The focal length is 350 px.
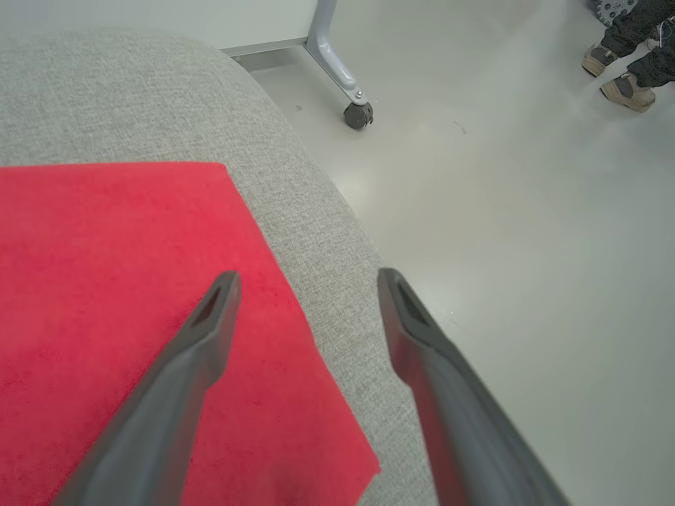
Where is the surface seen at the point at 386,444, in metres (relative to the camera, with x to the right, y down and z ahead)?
(0.021, 0.082, 0.151)

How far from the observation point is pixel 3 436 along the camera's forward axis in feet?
0.292

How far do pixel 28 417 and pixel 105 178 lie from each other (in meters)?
0.092

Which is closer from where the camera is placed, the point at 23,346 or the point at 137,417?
the point at 137,417

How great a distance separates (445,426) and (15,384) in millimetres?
124

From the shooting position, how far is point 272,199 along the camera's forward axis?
18.0 centimetres

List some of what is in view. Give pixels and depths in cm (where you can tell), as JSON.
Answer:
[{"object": "red garment", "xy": [34, 303], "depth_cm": 10.5}, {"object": "wheeled table leg", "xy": [347, 84]}]

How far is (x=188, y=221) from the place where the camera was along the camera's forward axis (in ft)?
0.470

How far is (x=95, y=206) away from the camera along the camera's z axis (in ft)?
0.418

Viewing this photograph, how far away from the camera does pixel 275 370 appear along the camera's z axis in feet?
0.436

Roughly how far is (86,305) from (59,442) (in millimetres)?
44

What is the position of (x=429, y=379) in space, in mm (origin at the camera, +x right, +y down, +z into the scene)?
(19, 26, 75)

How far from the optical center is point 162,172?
0.148 metres

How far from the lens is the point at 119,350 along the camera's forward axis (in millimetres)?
112

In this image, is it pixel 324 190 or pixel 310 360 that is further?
pixel 324 190

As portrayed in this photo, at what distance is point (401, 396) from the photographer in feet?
0.534

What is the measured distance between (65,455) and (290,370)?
0.078m

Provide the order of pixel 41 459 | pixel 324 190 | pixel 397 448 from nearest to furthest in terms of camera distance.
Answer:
pixel 41 459 < pixel 397 448 < pixel 324 190
